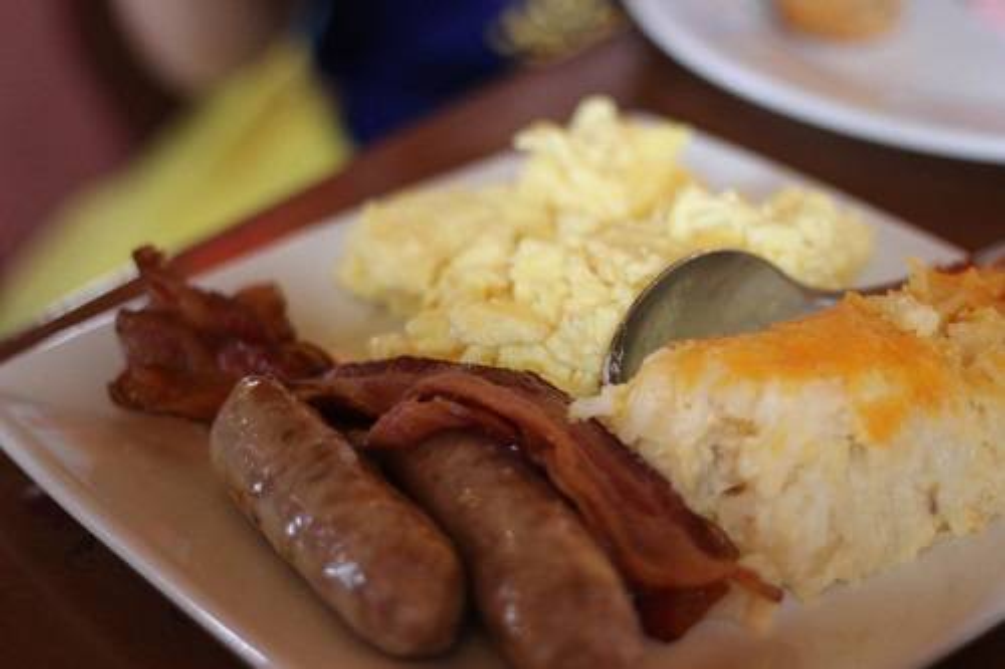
Between the scrambled egg at (573, 248) and the bacon strip at (551, 447), the one that comes first in depth is the bacon strip.
Of the spoon bowl at (708, 306) and the sausage link at (338, 521), the lower depth value goes to the sausage link.
The distance of the sausage link at (338, 521) from the crispy bacon at (435, 404) is about 4 centimetres.
Looking through the camera, the crispy bacon at (435, 404) is about 38 centimetres away.
Comparing the surface at (718, 318) with the surface at (953, 400), the object at greater depth is the surface at (718, 318).
The depth of the surface at (531, 326) is 43 centimetres.
The distance from the camera to the surface at (686, 314) is 44 centimetres.
